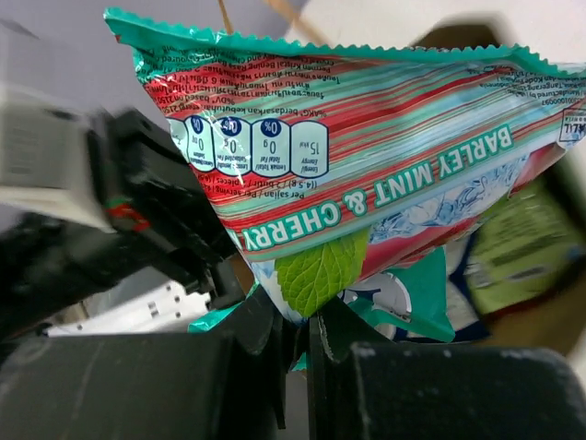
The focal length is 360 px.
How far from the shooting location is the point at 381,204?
0.089m

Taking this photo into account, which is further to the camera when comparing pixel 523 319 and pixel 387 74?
pixel 523 319

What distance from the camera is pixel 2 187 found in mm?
130

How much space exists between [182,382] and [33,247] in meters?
0.202

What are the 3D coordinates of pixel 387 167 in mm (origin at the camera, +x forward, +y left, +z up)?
(88, -23, 13)

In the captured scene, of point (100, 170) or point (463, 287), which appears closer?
point (100, 170)

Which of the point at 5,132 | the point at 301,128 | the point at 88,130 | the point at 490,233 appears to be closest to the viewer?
the point at 301,128

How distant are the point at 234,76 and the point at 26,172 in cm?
10.0

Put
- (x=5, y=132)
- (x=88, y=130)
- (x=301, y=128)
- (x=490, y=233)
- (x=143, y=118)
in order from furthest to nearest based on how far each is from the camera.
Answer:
1. (x=490, y=233)
2. (x=143, y=118)
3. (x=88, y=130)
4. (x=5, y=132)
5. (x=301, y=128)

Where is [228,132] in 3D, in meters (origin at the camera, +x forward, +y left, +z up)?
(0.082, 0.014, 0.020)

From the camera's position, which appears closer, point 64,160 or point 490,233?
point 64,160

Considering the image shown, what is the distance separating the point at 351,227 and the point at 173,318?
0.384 m

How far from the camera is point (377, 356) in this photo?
0.032m

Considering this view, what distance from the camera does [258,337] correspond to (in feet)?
0.238

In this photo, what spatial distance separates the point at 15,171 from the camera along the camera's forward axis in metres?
0.131

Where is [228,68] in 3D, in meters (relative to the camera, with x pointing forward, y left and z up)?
(0.081, 0.014, 0.034)

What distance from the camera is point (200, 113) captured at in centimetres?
8.2

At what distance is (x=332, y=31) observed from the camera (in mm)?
509

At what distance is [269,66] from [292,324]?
61 millimetres

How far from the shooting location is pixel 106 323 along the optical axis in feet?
1.384

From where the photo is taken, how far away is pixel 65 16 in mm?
418

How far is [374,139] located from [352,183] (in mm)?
12

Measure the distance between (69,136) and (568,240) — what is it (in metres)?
0.272
